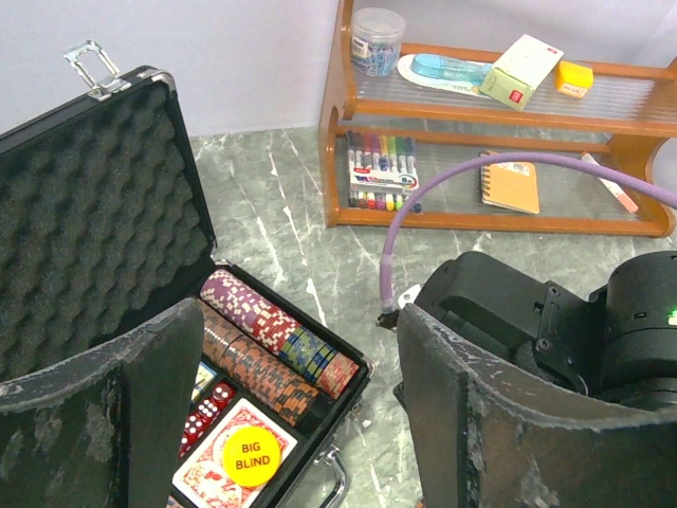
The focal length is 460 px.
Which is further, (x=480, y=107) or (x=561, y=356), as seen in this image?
(x=480, y=107)

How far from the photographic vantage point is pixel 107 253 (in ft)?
1.256

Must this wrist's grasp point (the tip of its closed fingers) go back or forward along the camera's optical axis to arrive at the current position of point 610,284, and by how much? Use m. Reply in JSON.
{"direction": "forward", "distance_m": 0.105}

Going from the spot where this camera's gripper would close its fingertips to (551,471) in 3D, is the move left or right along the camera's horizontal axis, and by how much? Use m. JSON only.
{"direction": "right", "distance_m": 0.038}

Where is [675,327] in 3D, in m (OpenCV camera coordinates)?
(0.150, 0.033, 0.208)

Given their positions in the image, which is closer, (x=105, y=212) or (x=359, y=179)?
(x=105, y=212)

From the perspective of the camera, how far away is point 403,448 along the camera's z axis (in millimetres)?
440

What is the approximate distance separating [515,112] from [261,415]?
43.3cm

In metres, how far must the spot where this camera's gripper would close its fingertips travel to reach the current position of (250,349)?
0.294

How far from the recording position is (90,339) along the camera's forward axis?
402 mm

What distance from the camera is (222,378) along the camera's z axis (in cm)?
42.4

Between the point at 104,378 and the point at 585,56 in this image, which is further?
the point at 585,56

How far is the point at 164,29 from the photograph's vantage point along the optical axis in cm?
53.2

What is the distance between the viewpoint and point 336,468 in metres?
0.410

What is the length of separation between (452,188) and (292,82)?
0.900ft

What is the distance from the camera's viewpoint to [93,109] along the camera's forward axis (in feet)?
1.026

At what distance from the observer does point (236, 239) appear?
55.8cm

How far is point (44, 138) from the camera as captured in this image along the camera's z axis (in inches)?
11.66

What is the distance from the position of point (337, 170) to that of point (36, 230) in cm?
38.9

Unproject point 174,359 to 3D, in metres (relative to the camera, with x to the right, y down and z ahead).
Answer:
(-0.043, 0.027, 0.116)

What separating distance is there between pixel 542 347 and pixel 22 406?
0.235 meters

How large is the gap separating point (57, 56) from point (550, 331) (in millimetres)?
586

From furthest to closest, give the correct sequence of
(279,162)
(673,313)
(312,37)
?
(279,162)
(312,37)
(673,313)

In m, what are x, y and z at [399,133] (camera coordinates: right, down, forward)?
(0.089, -0.177, 0.679)

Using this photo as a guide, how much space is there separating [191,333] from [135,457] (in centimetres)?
4.6

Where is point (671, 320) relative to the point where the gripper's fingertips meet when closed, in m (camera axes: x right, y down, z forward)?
(0.163, 0.012, 0.062)

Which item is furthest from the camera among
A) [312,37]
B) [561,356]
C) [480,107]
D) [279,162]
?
[279,162]
